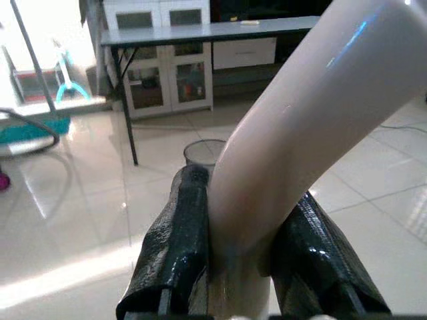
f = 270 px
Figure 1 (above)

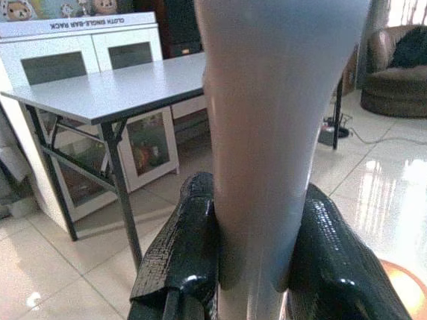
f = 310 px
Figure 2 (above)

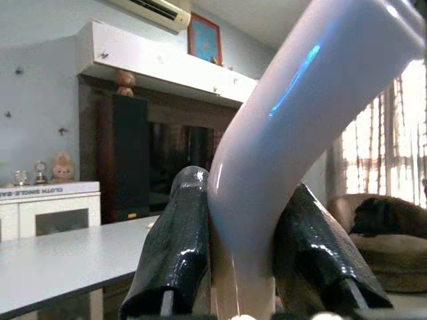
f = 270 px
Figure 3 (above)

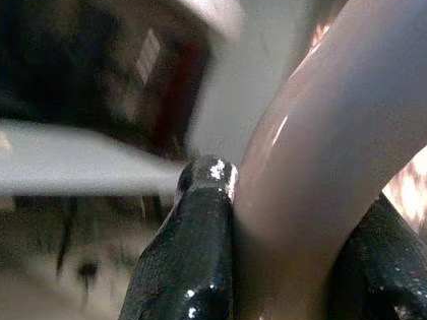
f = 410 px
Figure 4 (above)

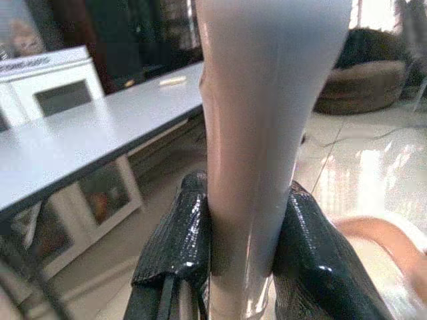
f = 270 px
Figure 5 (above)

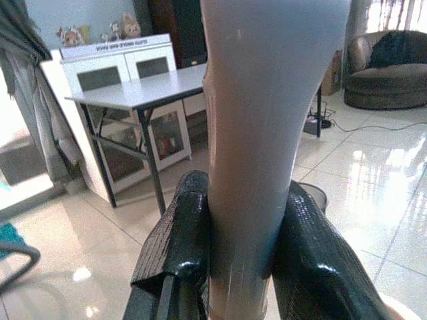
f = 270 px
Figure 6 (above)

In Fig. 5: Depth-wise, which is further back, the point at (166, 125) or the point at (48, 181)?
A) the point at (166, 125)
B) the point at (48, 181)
A) the point at (166, 125)
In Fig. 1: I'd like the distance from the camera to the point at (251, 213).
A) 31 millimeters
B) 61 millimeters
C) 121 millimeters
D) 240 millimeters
B) 61 millimeters
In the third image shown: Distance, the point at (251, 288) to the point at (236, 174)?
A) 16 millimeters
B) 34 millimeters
B) 34 millimeters
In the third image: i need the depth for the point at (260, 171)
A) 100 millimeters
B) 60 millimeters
B) 60 millimeters
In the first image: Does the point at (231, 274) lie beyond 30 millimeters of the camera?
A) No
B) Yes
B) Yes
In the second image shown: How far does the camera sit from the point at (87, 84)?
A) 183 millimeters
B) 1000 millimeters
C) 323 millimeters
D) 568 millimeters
B) 1000 millimeters
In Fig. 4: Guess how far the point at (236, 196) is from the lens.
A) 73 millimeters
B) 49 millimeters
A) 73 millimeters
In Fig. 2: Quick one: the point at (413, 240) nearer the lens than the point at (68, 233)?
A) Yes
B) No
A) Yes
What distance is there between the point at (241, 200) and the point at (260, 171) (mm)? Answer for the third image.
8 millimeters.
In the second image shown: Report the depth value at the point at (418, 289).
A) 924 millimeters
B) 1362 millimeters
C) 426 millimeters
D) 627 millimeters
C) 426 millimeters
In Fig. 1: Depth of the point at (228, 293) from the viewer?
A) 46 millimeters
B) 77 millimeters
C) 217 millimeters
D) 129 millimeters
B) 77 millimeters
